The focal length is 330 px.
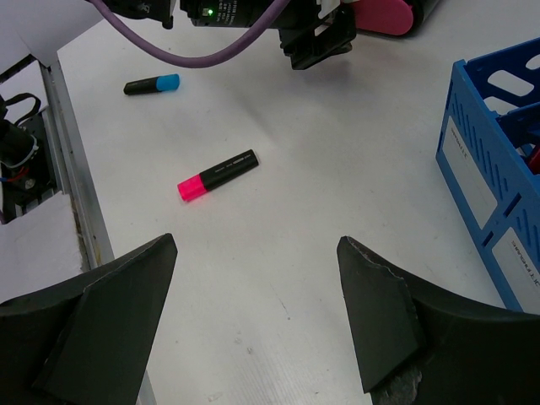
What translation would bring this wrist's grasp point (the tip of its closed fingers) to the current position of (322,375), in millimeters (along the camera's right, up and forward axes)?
(52, -130, 137)

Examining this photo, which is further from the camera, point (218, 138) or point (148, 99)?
point (148, 99)

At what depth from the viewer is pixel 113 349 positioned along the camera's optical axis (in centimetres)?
9.2

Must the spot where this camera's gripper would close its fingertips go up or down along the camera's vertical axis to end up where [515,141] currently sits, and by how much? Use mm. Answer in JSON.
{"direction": "up", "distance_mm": 65}

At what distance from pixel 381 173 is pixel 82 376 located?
33.2 centimetres

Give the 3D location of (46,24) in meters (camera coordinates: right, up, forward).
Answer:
(-0.485, 0.397, 0.710)

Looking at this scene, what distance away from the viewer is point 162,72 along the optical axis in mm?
562

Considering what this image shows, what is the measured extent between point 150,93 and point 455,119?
18.21 inches

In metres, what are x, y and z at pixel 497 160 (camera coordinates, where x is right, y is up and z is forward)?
(0.149, 0.031, 0.214)

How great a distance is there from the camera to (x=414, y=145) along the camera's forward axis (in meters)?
0.358

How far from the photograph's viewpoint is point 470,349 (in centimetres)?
5.4

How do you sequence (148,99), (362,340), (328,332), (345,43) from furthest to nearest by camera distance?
(148,99)
(345,43)
(328,332)
(362,340)

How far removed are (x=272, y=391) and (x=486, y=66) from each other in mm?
315

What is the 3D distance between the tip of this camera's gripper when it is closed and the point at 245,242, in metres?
0.221

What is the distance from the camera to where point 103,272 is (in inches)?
3.89

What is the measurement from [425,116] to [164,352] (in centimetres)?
38.0

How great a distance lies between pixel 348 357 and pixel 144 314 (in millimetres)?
226

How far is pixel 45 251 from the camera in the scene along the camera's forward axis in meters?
0.456

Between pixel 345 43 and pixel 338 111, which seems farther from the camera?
pixel 338 111

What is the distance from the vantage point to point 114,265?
0.345 feet

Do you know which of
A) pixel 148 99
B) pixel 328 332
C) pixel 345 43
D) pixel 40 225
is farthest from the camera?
pixel 148 99

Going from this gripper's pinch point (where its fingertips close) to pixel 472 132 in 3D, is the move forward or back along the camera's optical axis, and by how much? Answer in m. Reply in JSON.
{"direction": "forward", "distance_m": 0.089}

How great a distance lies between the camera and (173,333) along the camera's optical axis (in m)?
0.346

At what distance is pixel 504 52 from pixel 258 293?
0.939 feet

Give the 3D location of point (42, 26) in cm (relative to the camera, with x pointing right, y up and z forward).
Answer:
(-49.4, 39.3, 70.9)

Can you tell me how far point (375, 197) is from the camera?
1.131ft

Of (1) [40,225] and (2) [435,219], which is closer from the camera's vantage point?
(2) [435,219]
